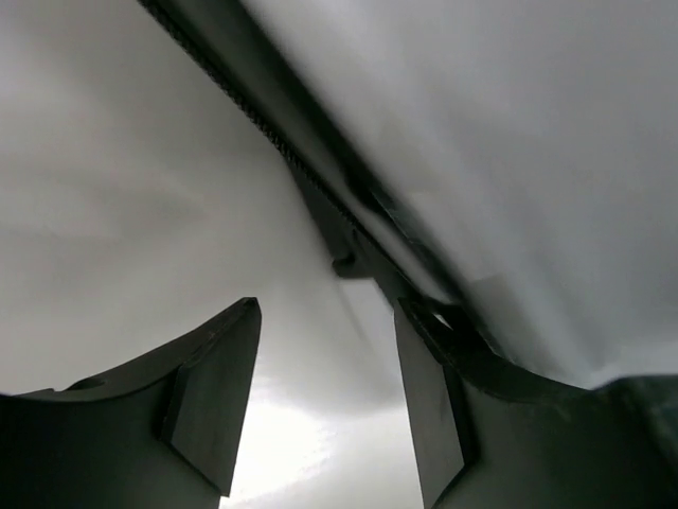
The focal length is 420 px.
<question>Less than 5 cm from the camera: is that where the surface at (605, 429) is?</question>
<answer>Yes</answer>
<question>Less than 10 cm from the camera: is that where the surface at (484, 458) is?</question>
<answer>Yes</answer>
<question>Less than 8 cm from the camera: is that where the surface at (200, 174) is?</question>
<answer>No</answer>
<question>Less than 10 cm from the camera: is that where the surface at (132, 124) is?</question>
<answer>No</answer>
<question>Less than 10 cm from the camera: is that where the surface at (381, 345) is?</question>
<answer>No</answer>
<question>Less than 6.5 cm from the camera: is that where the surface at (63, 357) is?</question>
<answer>No</answer>
